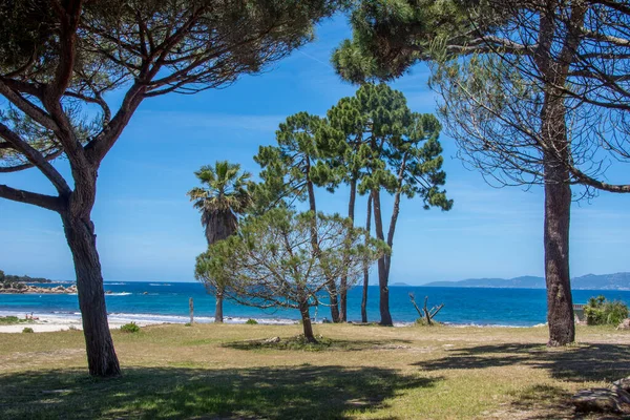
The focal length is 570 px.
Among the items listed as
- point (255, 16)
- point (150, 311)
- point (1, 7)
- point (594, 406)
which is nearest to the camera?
point (594, 406)

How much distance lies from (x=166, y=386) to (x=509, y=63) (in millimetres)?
6376

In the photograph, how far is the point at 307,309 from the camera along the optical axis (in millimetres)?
17156

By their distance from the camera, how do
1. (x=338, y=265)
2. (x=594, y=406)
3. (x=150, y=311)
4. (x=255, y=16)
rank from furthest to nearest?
(x=150, y=311), (x=338, y=265), (x=255, y=16), (x=594, y=406)

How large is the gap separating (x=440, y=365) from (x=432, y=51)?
18.8 ft

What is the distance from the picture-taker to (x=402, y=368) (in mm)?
10516

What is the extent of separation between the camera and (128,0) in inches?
380

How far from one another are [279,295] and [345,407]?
10.3 metres

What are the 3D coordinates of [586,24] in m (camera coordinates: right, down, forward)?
(2.70, -1.85, 5.70)

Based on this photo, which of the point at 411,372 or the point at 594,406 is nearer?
the point at 594,406

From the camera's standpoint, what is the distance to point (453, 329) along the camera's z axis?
73.8 feet

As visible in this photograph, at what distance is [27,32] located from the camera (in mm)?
9172

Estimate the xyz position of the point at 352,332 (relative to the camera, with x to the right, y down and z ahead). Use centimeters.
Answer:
(139, 456, 2134)

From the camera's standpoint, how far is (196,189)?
107 ft

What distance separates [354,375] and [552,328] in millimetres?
5670

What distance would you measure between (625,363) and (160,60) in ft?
31.7

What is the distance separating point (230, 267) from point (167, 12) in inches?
322

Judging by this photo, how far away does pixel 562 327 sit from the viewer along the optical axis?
1262 centimetres

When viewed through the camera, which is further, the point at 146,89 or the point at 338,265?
the point at 338,265

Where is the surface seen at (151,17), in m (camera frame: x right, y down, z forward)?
(-2.89, -3.42, 10.15)

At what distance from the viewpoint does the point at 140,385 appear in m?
8.66

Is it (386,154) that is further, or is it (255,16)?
(386,154)

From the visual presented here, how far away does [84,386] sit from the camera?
8.95 m
